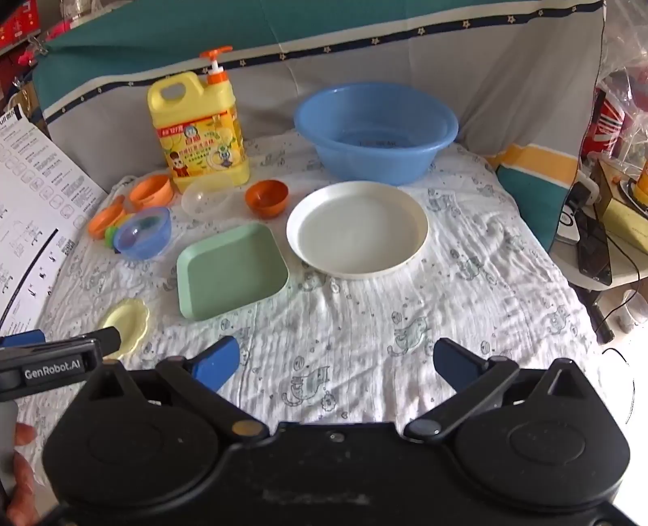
estimated 3D distance, pixel <484, 197> to pixel <553, 213> = 135 millimetres
which nearer pixel <484, 197> or pixel <128, 243> = Pixel <128, 243>
pixel <553, 213> camera distance = 416 millimetres
pixel <413, 354> z distance from camera = 283 millimetres
range to pixel <239, 135> = 470 millimetres
